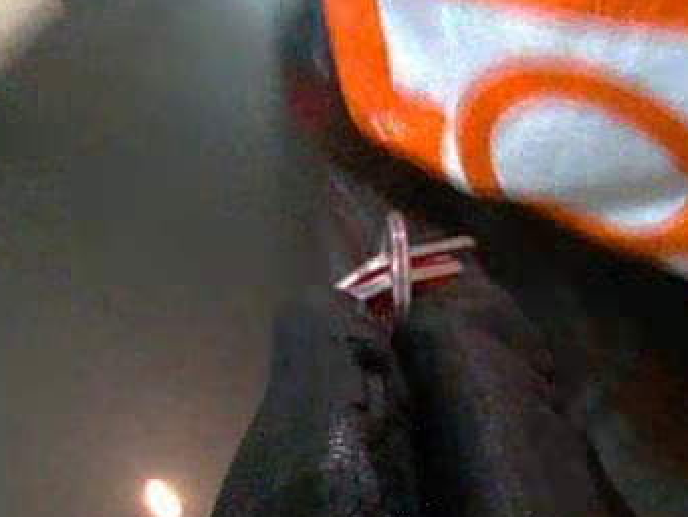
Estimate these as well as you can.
Tell me if the surface at (410, 400) is beyond 13 cm from the camera. (yes/no)
=> No
Estimate, in the real 3D scene, the distance from the surface at (410, 400) to the surface at (450, 493). (in cm)
=> ~1.2 cm
Report the point-to-point distance between the surface at (541, 497) and the surface at (386, 170). (in cm)
=> ~15.2 cm
Is it the case that the surface at (339, 146) is closer to the camera than the surface at (602, 148)? (yes/no)
=> No
Length of the straight line joining the surface at (602, 148) and the surface at (339, 146)? (in cm)
=> ~7.6 cm
